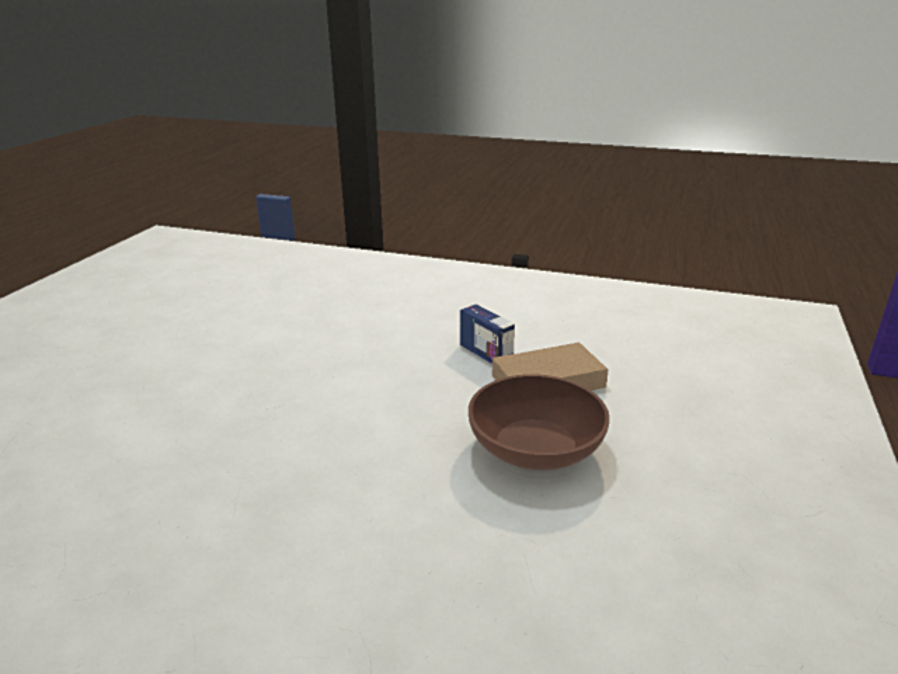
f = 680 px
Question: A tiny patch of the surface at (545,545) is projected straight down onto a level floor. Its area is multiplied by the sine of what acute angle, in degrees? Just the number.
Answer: 90

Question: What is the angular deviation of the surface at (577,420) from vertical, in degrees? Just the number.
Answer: 47

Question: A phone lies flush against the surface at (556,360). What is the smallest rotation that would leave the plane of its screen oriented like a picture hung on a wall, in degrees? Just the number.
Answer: 90

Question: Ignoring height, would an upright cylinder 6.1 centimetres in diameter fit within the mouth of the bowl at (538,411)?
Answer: yes

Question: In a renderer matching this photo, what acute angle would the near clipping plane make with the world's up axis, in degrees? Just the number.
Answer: 28

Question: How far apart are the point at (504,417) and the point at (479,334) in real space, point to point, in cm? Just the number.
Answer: 14.6

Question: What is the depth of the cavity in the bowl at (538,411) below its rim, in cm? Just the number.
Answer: 3.7

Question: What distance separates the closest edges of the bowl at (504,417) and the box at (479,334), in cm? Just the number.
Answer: 8.7

